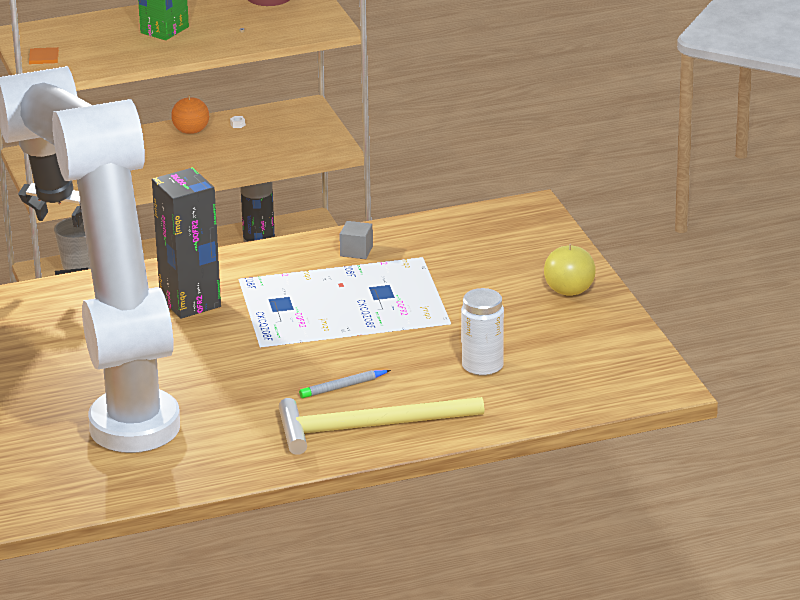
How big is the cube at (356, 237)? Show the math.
True size ≈ 5.6 cm
Edge pixels: (356, 222), (356, 257)
Size in the image = 257 - 222 = 35 px
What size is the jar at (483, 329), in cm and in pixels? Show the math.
True size ≈ 13.0 cm
Edge pixels: (483, 288), (483, 375)
Size in the image = 375 - 288 = 87 px
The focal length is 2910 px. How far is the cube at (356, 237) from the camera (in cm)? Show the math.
Depth = focal length · true size / size in the image = 2910 · 5.6 / 35 = 465.6 cm
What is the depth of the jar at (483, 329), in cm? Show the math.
Depth = focal length · true size / size in the image = 2910 · 13.0 / 87 = 434.8 cm
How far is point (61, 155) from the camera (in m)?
4.08
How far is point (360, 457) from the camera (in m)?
4.14
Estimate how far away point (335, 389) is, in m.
4.29
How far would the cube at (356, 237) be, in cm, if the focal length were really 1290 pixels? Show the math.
Depth = focal length · true size / size in the image = 1290 · 5.6 / 35 = 206.4 cm
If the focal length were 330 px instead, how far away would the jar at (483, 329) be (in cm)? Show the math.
Depth = focal length · true size / size in the image = 330 · 13.0 / 87 = 49.3 cm
